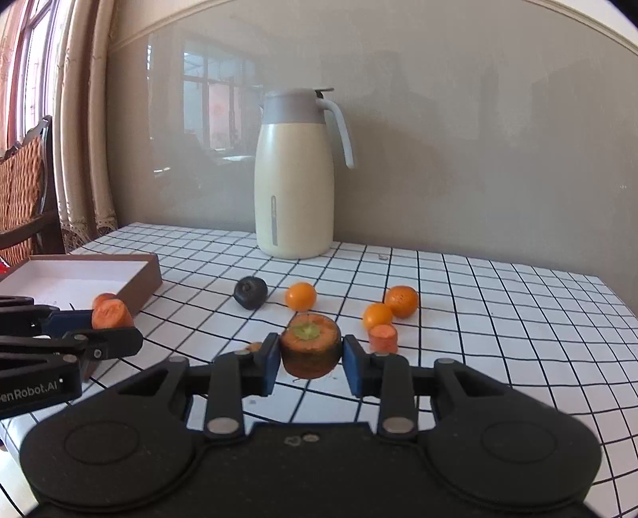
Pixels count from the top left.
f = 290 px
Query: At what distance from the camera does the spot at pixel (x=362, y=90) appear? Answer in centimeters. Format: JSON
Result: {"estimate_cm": 45.6}
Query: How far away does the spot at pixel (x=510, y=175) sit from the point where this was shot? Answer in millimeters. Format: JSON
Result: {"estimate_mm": 428}
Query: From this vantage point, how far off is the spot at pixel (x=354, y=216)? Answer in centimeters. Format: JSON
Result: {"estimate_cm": 55.3}
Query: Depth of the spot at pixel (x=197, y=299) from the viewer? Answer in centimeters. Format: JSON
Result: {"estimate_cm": 36.8}
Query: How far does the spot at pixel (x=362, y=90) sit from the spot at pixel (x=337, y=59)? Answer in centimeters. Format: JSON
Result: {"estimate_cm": 7.9}
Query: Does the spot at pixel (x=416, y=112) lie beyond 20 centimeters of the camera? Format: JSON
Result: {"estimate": true}
